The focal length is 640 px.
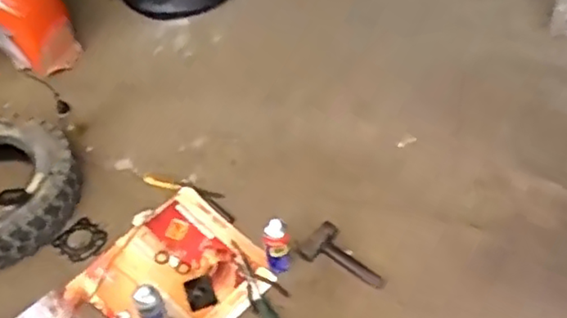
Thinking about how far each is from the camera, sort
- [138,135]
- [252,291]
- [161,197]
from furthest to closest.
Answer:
1. [138,135]
2. [161,197]
3. [252,291]

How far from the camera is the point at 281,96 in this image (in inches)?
78.72

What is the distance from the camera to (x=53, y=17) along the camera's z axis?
2.347 metres

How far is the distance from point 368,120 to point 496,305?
27.60 inches

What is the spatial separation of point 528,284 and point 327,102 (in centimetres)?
79.5

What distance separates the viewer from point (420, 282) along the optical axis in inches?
62.57

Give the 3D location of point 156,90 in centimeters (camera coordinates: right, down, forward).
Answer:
(-41.2, -22.3, 206.8)

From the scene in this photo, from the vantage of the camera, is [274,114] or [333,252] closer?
[333,252]

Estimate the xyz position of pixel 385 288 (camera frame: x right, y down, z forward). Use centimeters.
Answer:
(25.8, 32.8, 160.5)

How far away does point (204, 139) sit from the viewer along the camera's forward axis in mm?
2036

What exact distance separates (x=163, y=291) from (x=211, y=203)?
13.33 inches

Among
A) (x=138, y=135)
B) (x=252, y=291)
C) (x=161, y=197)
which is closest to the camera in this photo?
(x=252, y=291)

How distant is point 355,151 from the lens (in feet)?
6.535

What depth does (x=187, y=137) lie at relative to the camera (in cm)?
204.8

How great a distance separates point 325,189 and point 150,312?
741 mm

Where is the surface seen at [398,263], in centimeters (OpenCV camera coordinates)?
(29.7, 26.9, 163.7)

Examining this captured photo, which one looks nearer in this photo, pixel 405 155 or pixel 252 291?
pixel 252 291

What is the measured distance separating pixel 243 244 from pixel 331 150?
44.0cm

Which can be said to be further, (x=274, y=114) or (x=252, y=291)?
(x=274, y=114)

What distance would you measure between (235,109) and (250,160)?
6.75 inches

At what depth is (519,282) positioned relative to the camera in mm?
1574

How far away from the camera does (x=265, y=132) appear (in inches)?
79.53

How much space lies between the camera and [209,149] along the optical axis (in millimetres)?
2035
